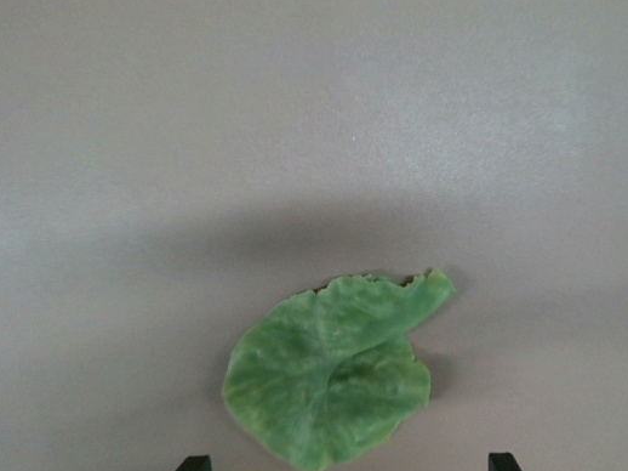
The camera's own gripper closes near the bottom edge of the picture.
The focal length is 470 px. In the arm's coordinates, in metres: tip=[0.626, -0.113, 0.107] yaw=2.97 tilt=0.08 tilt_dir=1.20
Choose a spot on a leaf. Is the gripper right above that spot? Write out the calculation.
Leaf: at (324, 378)
Spot straight below the gripper: (364, 356)
Offset right in the image ≈ -0.023 m
Offset up in the image ≈ -0.012 m
Image right, in the arm's axes = (cos(yaw), sin(yaw)) = (cos(2.97), sin(2.97)) = (-0.985, 0.171)
Image up, in the arm's axes = (-sin(yaw), cos(yaw)) = (-0.171, -0.985)
Move = offset right × image right + offset up × image up = -0.023 × (-0.985, 0.171) + (-0.012) × (-0.171, -0.985) = (0.025, 0.008) m
Goal = tip + move = (0.626, -0.113) + (0.025, 0.008) = (0.651, -0.105) m
Distance to move = √(0.025² + 0.008²) = 0.026 m
Lined up (within 0.02 m)? 0.026 ≥ 0.02, so no
